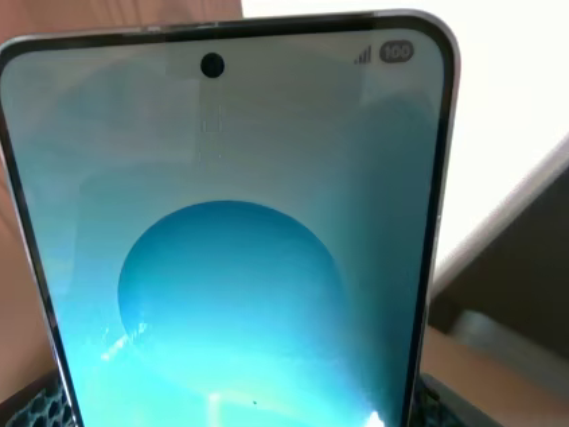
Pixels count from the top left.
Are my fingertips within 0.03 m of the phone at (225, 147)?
nope
